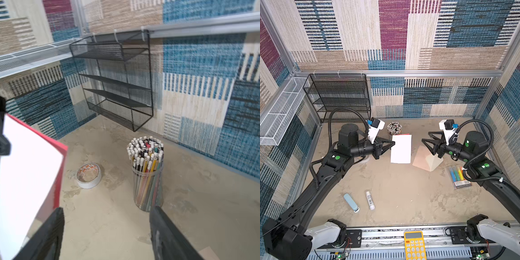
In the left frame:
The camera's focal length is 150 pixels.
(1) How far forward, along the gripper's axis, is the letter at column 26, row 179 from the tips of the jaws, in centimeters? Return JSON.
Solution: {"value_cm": 5.4}
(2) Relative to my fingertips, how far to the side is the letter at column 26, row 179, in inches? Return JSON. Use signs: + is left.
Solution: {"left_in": 3.1}
